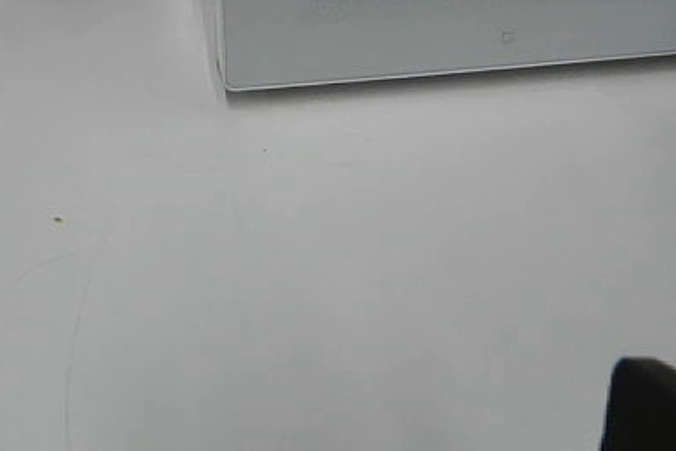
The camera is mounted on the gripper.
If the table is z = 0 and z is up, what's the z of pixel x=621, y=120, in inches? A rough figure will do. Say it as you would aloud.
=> zero inches
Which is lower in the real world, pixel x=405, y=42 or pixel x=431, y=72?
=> pixel x=431, y=72
